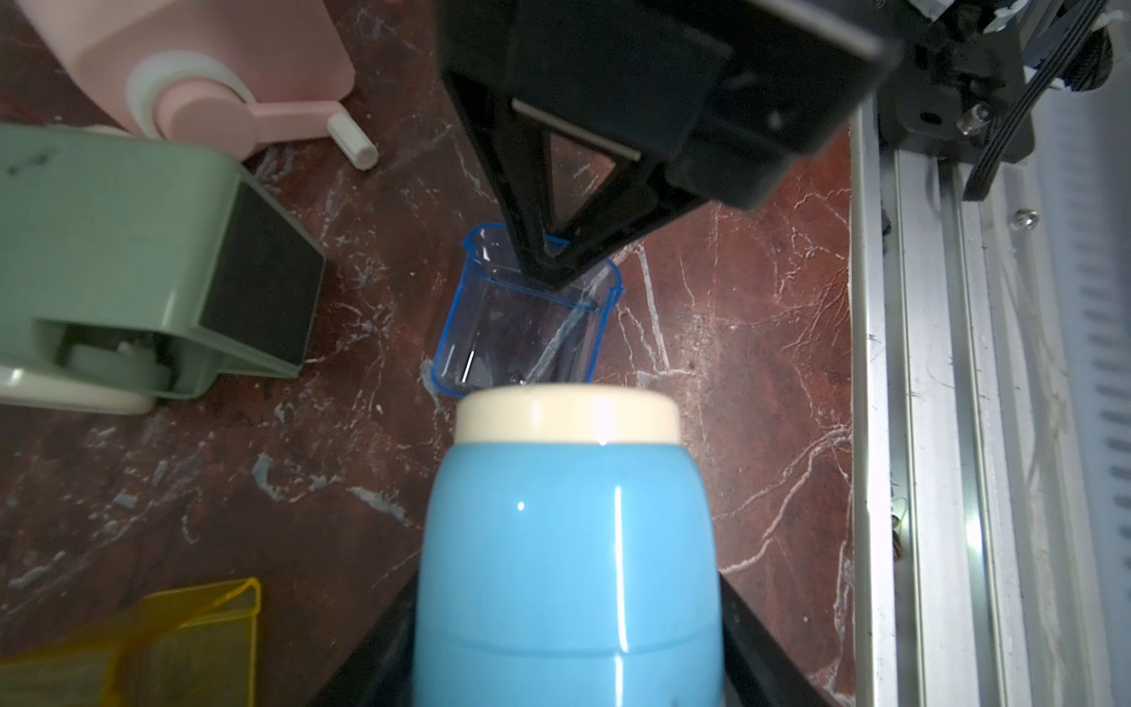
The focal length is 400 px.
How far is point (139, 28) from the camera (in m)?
0.117
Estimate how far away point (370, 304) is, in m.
0.157
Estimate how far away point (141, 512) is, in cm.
13.3
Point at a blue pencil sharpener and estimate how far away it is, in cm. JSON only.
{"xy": [569, 551], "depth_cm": 5.7}
